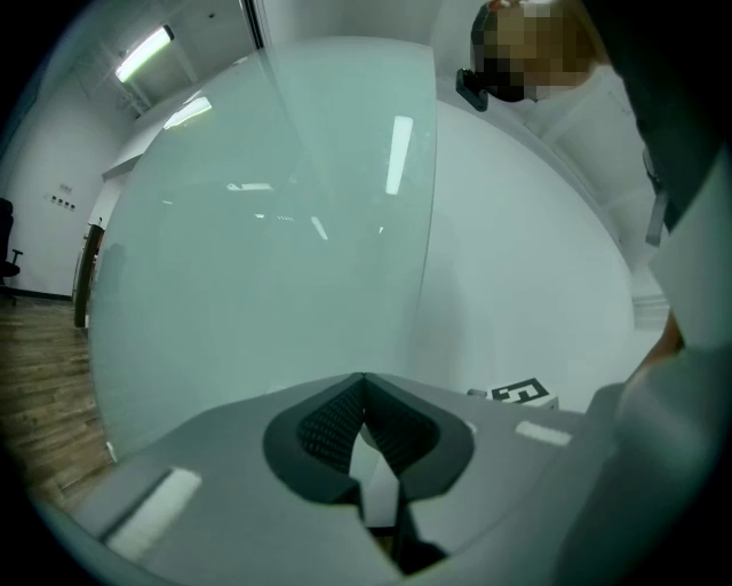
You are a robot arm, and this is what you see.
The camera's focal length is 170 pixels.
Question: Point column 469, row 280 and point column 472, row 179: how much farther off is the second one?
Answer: 61 mm

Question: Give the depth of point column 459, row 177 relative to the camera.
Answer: 446 mm

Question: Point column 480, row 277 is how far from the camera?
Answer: 394 mm

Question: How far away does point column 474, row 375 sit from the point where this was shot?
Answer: 362 mm

